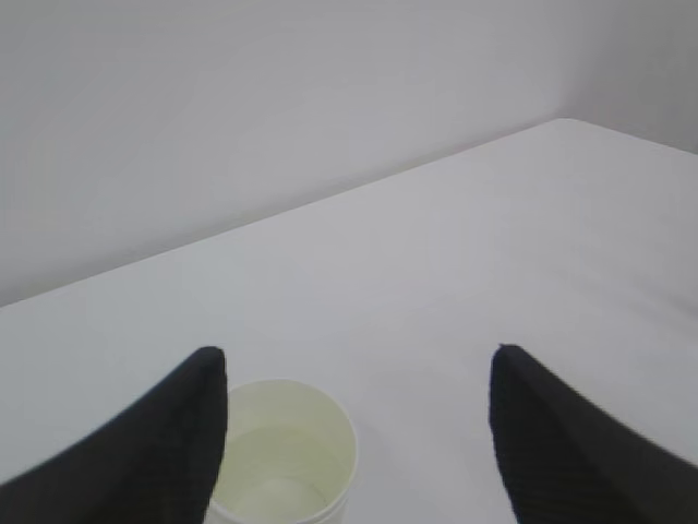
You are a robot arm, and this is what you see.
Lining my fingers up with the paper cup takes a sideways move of 0.03 m left.
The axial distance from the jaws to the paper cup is 0.12 m.
